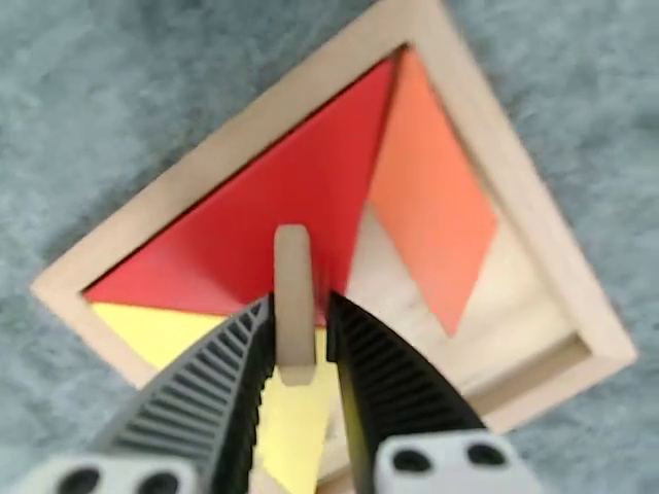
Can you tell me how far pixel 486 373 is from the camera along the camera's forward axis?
0.427 feet

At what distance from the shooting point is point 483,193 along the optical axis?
98 mm

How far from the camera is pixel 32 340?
0.419 feet

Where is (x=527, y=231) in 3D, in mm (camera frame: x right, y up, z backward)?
(44, 3, -100)

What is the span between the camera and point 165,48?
0.292 feet

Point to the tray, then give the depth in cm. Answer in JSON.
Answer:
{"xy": [205, 177], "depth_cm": 9.6}

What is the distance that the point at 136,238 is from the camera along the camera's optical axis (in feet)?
0.340

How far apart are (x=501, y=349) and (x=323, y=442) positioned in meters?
0.057

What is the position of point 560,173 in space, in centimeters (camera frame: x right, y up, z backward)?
(5.2, 1.5, -10.2)

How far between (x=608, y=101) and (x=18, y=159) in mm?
123

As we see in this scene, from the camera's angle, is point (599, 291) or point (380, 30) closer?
point (380, 30)

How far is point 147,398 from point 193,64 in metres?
0.063

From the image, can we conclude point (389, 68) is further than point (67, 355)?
No

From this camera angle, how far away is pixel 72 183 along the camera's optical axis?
0.104 metres

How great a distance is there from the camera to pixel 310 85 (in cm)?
8.7

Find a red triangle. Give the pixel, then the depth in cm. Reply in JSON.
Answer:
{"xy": [267, 237], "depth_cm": 10.3}

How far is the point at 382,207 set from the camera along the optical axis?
100 millimetres
